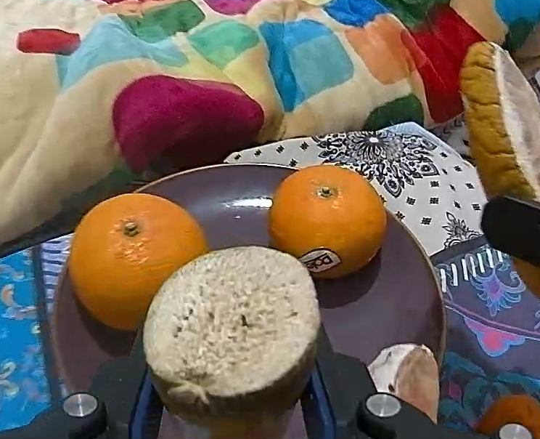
Prompt: Along the viewing direction, how far away is the spot at pixel (221, 94)? Measure in meters.
Response: 0.419 meters

Prompt: What's the depth of the spot at pixel (122, 59) in this frame? Measure in meters.
Response: 0.398 meters

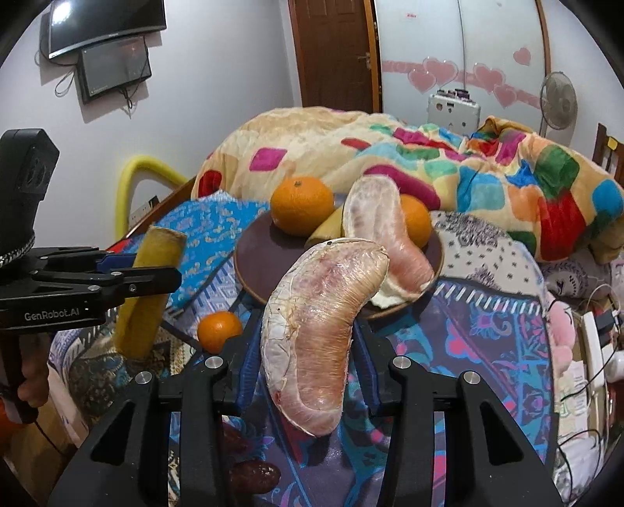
Prompt: Along the viewing direction, how far away is the spot at pixel (298, 100)? Measure in meters.
Response: 2.343 meters

Prompt: What's the depth of the spot at pixel (201, 377) in this frame? Measure in meters.
Response: 0.067 meters

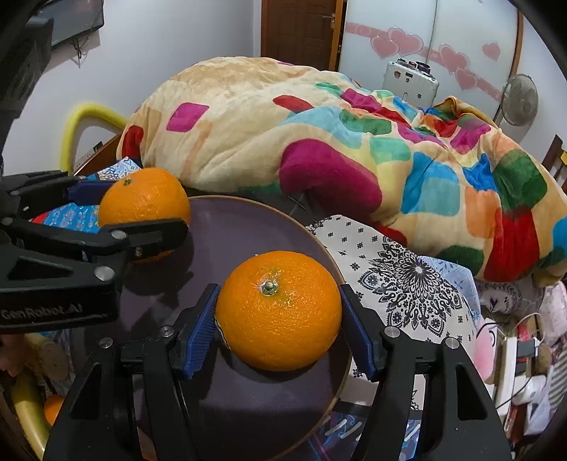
Prompt: Along the viewing direction, how far away is the spot at pixel (214, 189)? Measure in meters.
Response: 0.351 meters

Prompt: What's the depth of the spot at pixel (382, 314) in this frame? Measure in meters.
Response: 0.129 meters

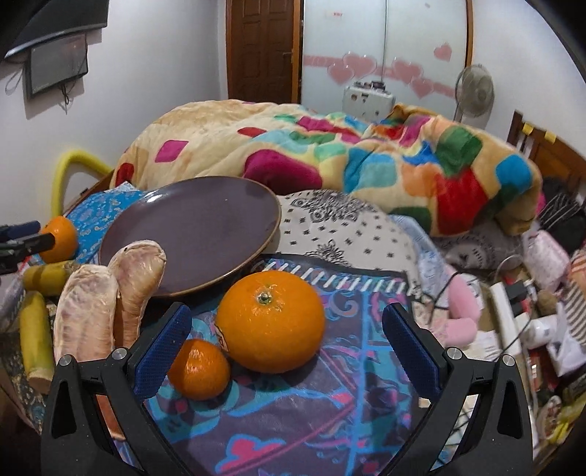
Prompt: Along the viewing direction, how far away is the spot at pixel (140, 107)? Measure in meters.
Response: 1.175 meters

Prompt: What's the depth of the spot at pixel (211, 71) in this frame? Measure in meters.
Response: 1.912 meters

